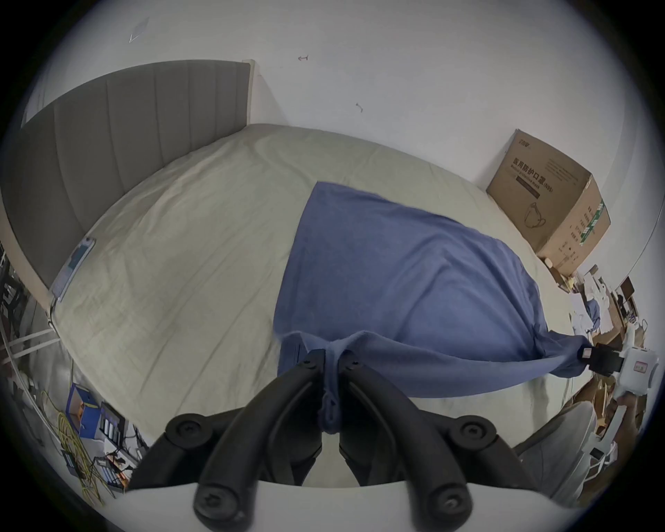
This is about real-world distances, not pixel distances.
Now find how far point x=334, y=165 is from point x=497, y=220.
About 70.5 cm, straight-line.
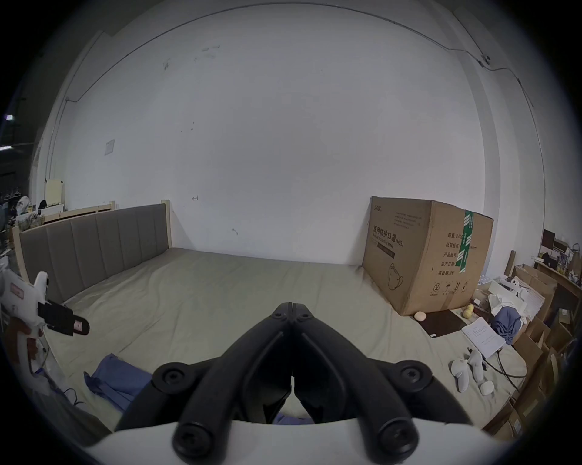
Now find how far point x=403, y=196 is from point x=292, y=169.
About 82.3 cm, straight-line.
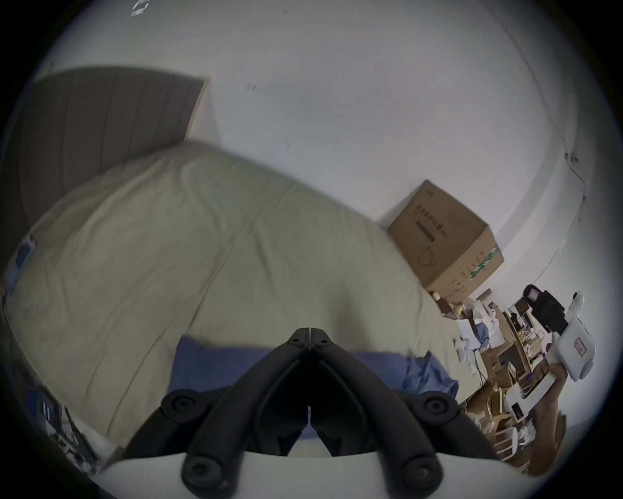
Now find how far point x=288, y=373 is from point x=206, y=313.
About 25.3 cm, straight-line.
